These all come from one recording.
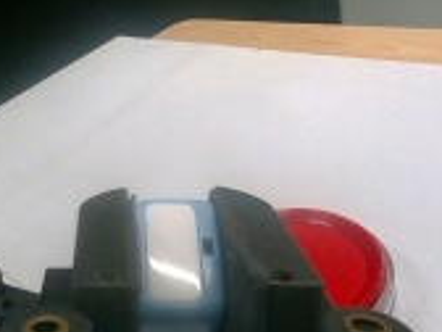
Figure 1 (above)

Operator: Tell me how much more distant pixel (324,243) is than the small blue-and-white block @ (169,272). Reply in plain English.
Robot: From the camera, pixel (324,243) is more distant than the small blue-and-white block @ (169,272) by 16.5 cm.
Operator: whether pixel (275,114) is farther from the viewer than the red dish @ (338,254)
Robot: Yes.
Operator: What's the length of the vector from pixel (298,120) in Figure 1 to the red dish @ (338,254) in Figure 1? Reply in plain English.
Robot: The distance from pixel (298,120) in Figure 1 to the red dish @ (338,254) in Figure 1 is 16.5 cm.
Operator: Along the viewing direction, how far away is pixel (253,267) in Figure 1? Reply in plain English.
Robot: Pixel (253,267) in Figure 1 sits 7.9 cm from the camera.
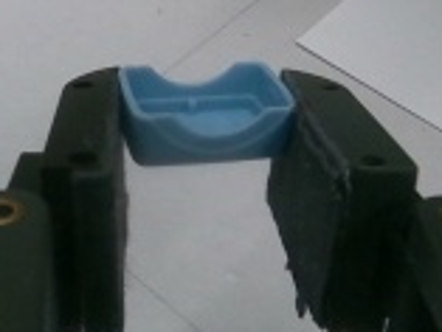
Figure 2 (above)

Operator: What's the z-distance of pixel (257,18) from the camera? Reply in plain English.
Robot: The image puts pixel (257,18) at a depth of 22.5 cm.
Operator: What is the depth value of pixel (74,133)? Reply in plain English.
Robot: Along the camera's viewing axis, pixel (74,133) is 8.7 cm out.
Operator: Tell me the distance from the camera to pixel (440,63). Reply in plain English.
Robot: The depth of pixel (440,63) is 21.9 cm.
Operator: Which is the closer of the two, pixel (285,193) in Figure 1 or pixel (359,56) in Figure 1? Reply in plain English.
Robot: When pixel (285,193) in Figure 1 and pixel (359,56) in Figure 1 are compared by distance to the camera, the closer is pixel (285,193) in Figure 1.
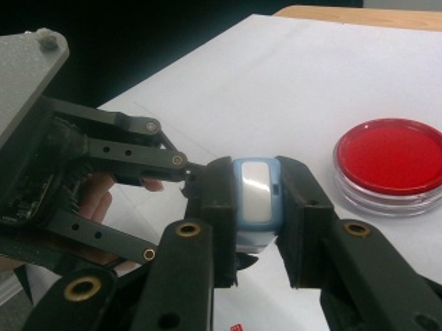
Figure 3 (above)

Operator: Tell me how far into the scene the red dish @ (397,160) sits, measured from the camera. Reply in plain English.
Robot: The camera depth at the red dish @ (397,160) is 20.7 cm.
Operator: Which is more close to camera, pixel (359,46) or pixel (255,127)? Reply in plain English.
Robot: Depth-wise, of pixel (359,46) and pixel (255,127), the nearer is pixel (255,127).
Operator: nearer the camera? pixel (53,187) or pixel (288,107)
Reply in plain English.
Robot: Looking at pixel (53,187) and pixel (288,107), the camera sits closer to pixel (53,187).
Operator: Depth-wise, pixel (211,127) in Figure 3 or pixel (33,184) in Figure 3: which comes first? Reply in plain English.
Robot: Looking at pixel (211,127) in Figure 3 and pixel (33,184) in Figure 3, the camera sits closer to pixel (33,184) in Figure 3.
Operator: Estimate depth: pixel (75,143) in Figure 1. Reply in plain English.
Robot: The camera depth at pixel (75,143) in Figure 1 is 44.2 cm.
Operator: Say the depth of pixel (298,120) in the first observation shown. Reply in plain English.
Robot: The camera sees pixel (298,120) in the first observation shown at a depth of 39.8 cm.
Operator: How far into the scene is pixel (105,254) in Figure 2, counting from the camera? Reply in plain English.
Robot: The distance from the camera to pixel (105,254) in Figure 2 is 8.1 cm.
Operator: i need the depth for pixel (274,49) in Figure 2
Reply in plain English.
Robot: Pixel (274,49) in Figure 2 is at a depth of 21.7 cm.
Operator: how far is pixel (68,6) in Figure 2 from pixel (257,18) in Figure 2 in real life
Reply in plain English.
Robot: The segment joining pixel (257,18) in Figure 2 and pixel (68,6) in Figure 2 has a length of 6.9 cm.
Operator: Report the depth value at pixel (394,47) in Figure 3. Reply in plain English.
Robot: Pixel (394,47) in Figure 3 is at a depth of 35.0 cm.
